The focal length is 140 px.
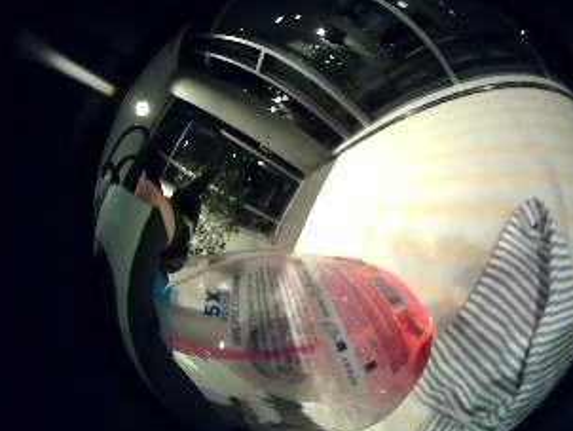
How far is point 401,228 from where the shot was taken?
208 mm

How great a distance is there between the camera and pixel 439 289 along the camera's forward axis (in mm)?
100

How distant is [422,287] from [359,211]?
0.26m

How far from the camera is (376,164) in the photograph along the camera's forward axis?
0.39 m

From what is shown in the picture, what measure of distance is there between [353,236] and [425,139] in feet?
1.07

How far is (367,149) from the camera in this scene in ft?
1.66

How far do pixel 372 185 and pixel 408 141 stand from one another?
0.18 m

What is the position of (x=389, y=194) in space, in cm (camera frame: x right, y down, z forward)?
(23.6, -5.0, 27.5)

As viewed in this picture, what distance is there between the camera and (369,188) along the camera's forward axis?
1.192 feet

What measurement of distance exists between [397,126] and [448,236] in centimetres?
48.5

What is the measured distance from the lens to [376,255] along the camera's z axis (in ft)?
0.78

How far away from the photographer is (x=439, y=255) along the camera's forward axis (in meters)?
0.12

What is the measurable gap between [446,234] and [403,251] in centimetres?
8.0

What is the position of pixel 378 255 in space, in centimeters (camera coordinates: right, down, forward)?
(17.4, 7.9, 23.4)

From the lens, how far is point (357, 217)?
35.2 centimetres

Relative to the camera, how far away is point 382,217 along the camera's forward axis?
0.882 feet

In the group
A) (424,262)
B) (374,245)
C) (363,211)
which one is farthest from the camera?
(363,211)

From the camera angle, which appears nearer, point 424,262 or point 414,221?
point 424,262

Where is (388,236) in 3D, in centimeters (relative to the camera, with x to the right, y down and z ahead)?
(19.4, 4.2, 23.1)

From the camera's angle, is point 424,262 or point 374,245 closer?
point 424,262

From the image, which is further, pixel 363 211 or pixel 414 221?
pixel 363 211

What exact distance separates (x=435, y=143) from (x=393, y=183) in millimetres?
150

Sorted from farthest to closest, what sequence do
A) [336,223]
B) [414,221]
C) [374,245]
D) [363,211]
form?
[336,223]
[363,211]
[374,245]
[414,221]
